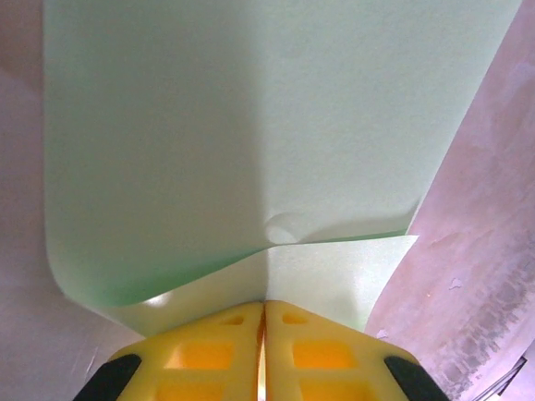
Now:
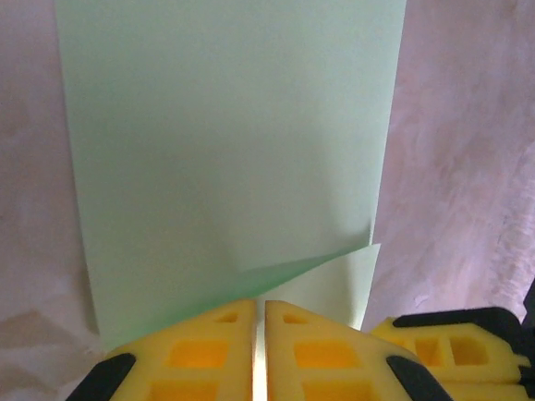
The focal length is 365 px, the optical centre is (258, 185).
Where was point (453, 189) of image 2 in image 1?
[531, 183]
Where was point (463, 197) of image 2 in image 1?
[532, 198]
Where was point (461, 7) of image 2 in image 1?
out of view
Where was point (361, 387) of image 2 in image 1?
on the gripper
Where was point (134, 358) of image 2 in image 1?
on the gripper
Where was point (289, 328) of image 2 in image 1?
on the gripper
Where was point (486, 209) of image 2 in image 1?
out of view
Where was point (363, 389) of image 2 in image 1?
on the gripper
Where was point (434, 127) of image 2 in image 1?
out of view
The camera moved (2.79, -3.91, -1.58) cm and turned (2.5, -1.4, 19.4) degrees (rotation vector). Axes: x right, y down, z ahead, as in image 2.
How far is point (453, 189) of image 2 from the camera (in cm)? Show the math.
Match in image 1: (531, 183)
Lens distortion: small
Without the rotation = (531, 183) rotated by (-2.5, 1.4, -19.4) degrees = (530, 105)
Parallax in y = 105 - 189 = -84 px
Pixels from centre = 105 - 185 = -80 px
Depth = (focal length * move down - pixels from centre * move ahead) / parallax = (365 * (-3.91) - (-80) * (-1.58)) / (-84) = (-1427.15 - 126.4) / (-84) = -1553.55 / (-84) = 18.5 cm
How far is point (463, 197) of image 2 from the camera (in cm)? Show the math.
Match in image 1: (532, 198)
Lens distortion: small
Without the rotation = (532, 198) rotated by (-2.5, 1.4, -19.4) degrees = (536, 119)
Parallax in y = 119 - 197 = -78 px
Pixels from centre = 119 - 185 = -66 px
Depth = (focal length * move down - pixels from centre * move ahead) / parallax = (365 * (-3.91) - (-66) * (-1.58)) / (-78) = (-1427.15 - 104.28) / (-78) = -1531.43 / (-78) = 19.6 cm
